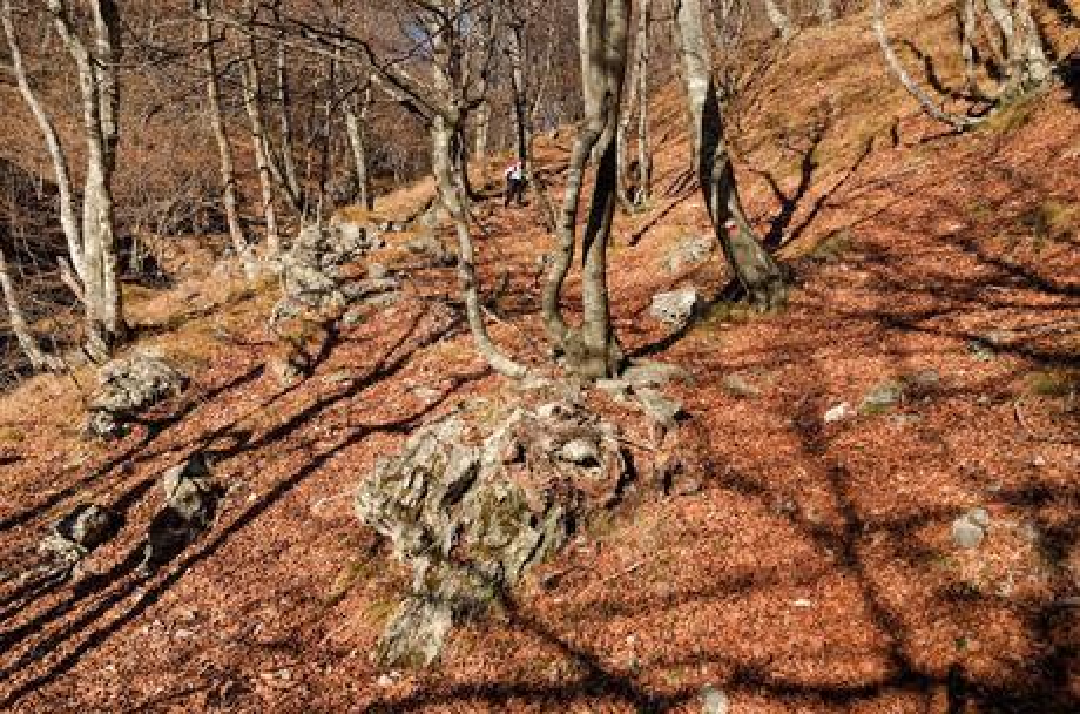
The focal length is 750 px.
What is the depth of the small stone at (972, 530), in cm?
563.7
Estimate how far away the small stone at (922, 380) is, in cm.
778.1
